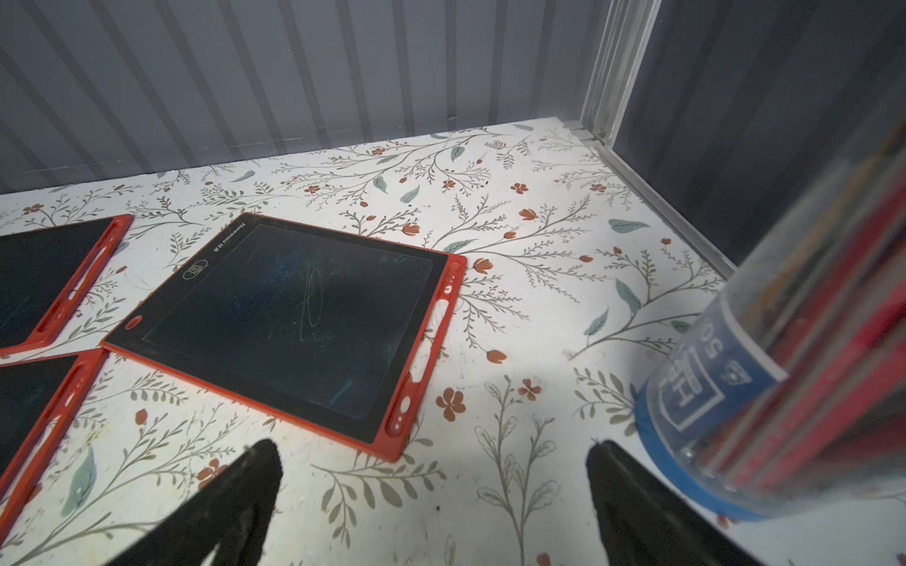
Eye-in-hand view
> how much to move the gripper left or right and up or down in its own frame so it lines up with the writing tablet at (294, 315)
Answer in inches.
The gripper should go 4.1 inches to the left and 1.3 inches down.
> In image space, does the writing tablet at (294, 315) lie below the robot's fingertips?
No.
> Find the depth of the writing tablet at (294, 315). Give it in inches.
It's about 8.7 inches away.
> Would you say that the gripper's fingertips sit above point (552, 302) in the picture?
No.
